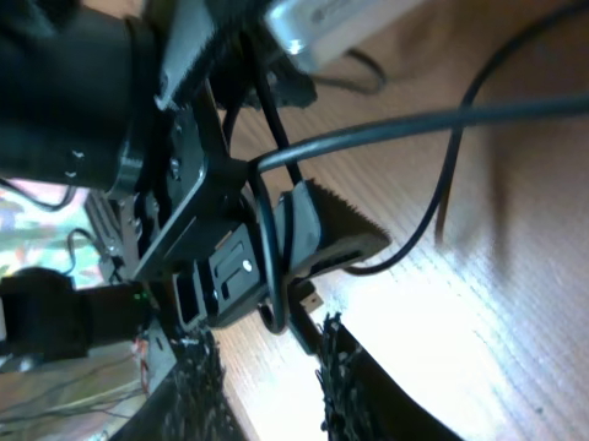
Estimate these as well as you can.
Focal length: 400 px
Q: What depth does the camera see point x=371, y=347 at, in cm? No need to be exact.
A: Roughly 28 cm.
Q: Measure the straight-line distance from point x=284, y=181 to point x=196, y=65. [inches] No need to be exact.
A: Approximately 9 in.
